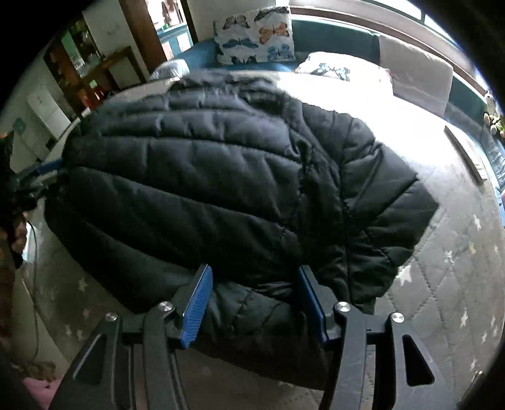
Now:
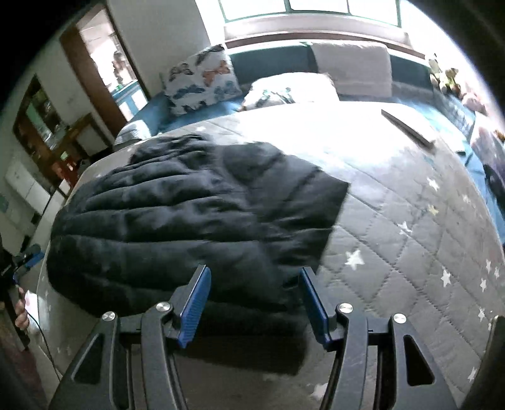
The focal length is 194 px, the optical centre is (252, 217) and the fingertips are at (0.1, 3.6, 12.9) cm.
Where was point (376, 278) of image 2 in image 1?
[416, 300]
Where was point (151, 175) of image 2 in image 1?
[201, 104]
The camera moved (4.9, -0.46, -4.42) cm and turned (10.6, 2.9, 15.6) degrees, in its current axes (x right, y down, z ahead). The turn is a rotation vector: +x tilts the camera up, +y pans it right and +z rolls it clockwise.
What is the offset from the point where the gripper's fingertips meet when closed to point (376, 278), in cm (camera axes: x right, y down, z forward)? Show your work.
Same point in image 1: (416, 300)
Lens distortion: too large to triangulate
Depth ≈ 17.2 cm
Right of the camera ≈ 13.5 cm
Down from the camera ≈ 6.5 cm
Offset = (right, down, depth) - fingertips = (13.5, 6.5, 17.2) - (0.1, 3.6, 12.9) = (13.4, 2.9, 4.3) cm
If I closed now, would that point be between the fingertips? no
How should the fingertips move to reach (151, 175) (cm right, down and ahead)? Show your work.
Same point in image 1: (201, 104)
Lens distortion: too large to triangulate
Depth ≈ 21.5 cm
Right of the camera ≈ -12.6 cm
Down from the camera ≈ -5.3 cm
Offset = (right, down, depth) - fingertips = (-12.6, -5.3, 21.5) - (0.1, 3.6, 12.9) = (-12.7, -8.9, 8.6) cm
If I closed now, would that point be between the fingertips? no
